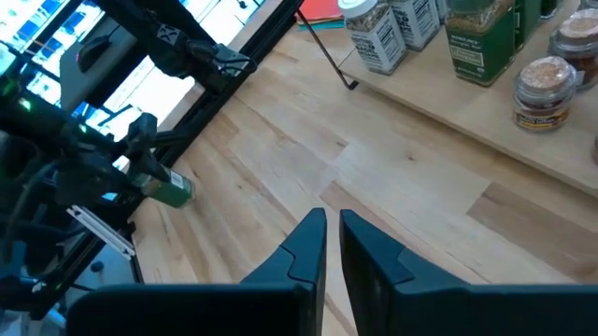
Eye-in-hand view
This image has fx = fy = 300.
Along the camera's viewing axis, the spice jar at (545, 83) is 9.0 in out.
